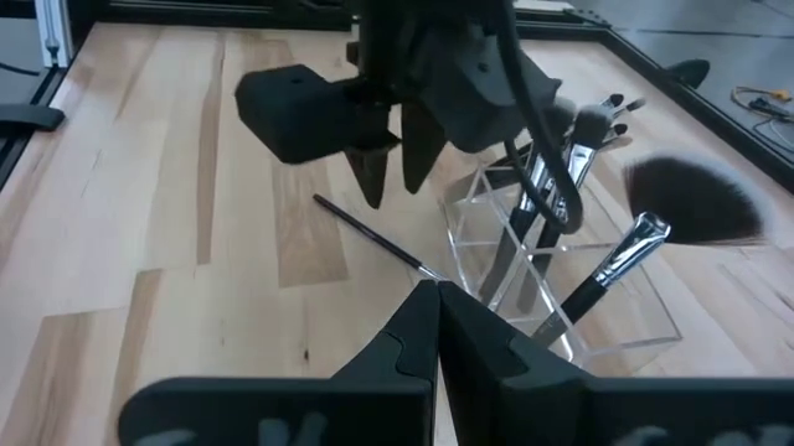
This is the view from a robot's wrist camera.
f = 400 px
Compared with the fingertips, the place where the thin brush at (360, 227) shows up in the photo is higher.
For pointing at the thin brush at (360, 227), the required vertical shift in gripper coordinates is down.
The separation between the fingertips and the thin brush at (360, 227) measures 19.8 centimetres.
